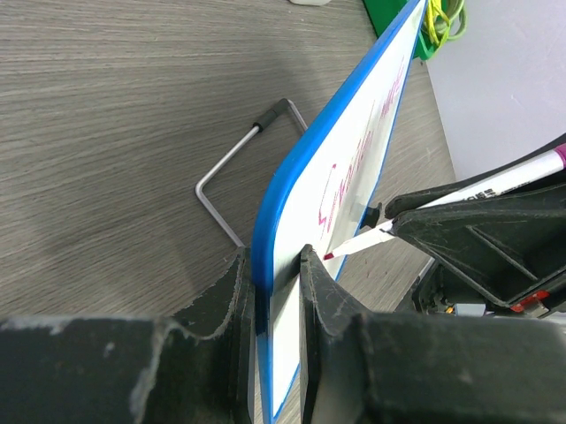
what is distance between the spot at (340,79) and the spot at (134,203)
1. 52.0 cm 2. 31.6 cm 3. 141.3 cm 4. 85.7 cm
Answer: 2
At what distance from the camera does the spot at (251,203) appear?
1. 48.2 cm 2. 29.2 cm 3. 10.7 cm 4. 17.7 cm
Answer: 2
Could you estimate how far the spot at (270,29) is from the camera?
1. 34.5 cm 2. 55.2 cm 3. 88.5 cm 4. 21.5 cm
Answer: 1
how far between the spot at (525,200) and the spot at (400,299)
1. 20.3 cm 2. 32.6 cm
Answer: 2
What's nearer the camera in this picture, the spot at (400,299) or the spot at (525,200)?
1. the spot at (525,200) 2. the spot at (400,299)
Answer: 1
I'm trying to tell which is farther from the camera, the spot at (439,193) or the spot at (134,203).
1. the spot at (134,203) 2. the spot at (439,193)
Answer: 1
